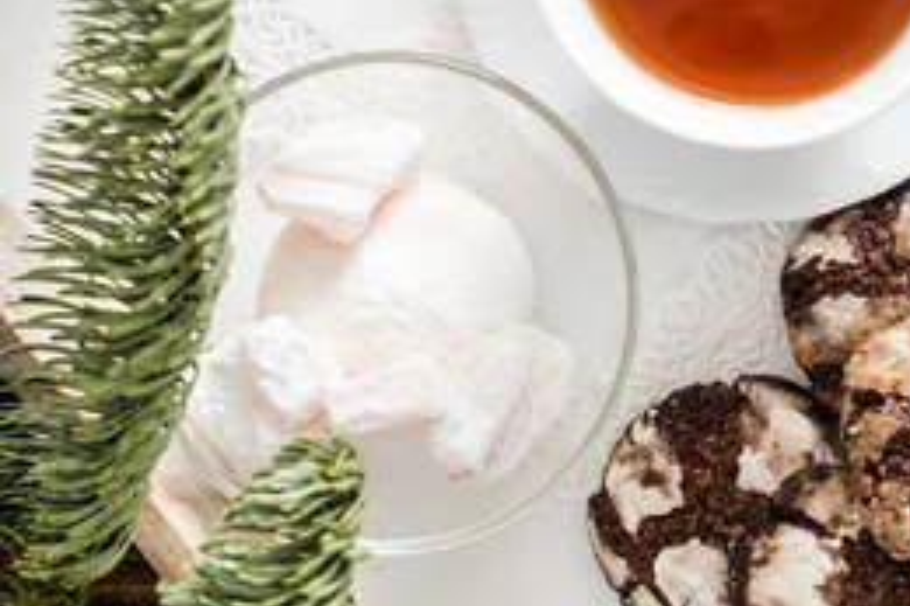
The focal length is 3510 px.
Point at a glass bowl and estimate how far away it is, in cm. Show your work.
Location: (537, 211)
Endpoints: (414, 54), (502, 523)
Size in pixels = √((502 - 414)² + (523 - 54)²) = 477 px
Actual size ≈ 10.9 cm
Depth = focal length · actual size / size in pixels = 3510 · 10.9 / 477 = 80.2 cm
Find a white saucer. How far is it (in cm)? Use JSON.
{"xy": [547, 57], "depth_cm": 81.5}
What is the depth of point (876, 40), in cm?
80.5
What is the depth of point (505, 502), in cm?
79.9
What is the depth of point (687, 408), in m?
0.809
